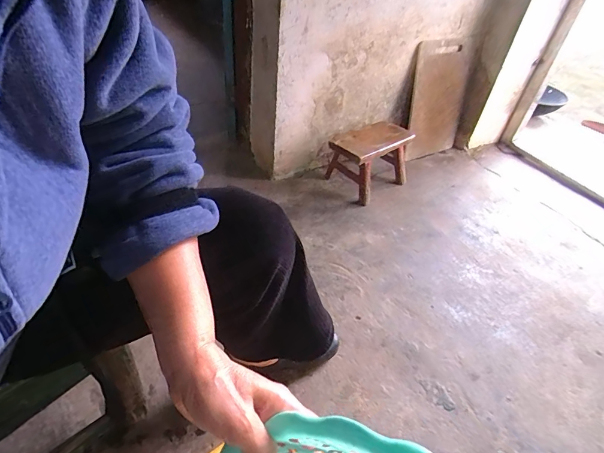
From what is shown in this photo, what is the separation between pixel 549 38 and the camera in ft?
4.289

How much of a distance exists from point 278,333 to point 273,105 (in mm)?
775

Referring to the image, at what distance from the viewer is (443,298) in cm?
92.5

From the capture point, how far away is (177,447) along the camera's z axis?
2.046 feet

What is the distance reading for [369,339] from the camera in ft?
2.685

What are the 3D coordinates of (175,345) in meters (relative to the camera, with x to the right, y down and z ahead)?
(-0.097, 0.091, 0.279)

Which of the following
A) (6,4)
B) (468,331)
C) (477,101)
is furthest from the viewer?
(477,101)

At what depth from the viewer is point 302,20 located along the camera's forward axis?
93.4 cm

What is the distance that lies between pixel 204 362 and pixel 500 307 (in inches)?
34.24

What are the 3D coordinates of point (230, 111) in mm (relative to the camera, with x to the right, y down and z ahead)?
(-246, -397, 1253)

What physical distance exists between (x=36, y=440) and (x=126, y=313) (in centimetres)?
46.2

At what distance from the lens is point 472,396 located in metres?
0.742

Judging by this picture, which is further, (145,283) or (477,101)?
(477,101)

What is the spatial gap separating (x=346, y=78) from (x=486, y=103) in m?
0.659

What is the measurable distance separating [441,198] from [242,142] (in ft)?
2.354

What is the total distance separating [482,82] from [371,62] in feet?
1.610

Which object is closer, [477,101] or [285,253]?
[285,253]

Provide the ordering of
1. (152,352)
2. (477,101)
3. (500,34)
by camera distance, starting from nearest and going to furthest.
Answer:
(152,352) < (500,34) < (477,101)

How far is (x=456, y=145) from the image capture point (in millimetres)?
1512

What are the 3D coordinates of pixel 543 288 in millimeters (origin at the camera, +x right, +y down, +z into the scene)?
(644, 166, 973)

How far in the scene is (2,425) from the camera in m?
0.450

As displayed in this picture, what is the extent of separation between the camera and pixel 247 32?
1.064m

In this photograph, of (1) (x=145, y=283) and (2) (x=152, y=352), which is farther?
(2) (x=152, y=352)
